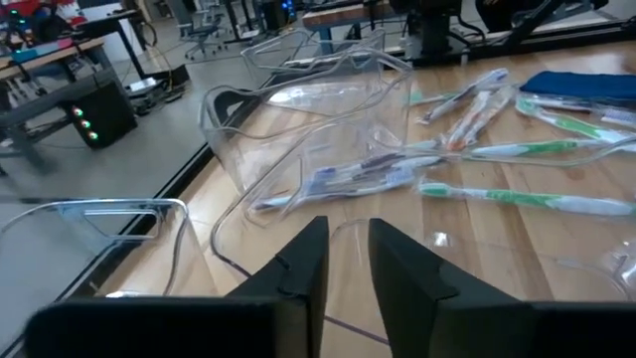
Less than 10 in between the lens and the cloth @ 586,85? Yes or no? No.
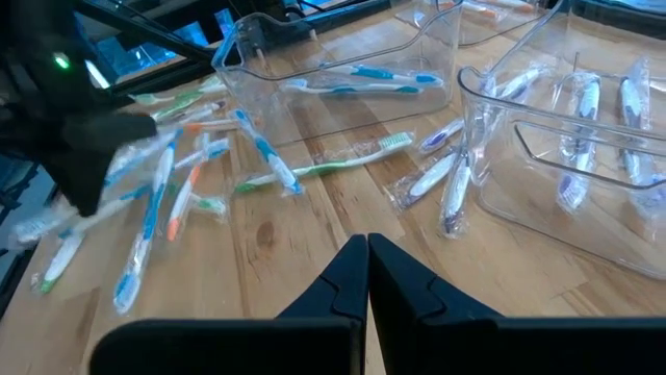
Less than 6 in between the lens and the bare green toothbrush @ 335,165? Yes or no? No.
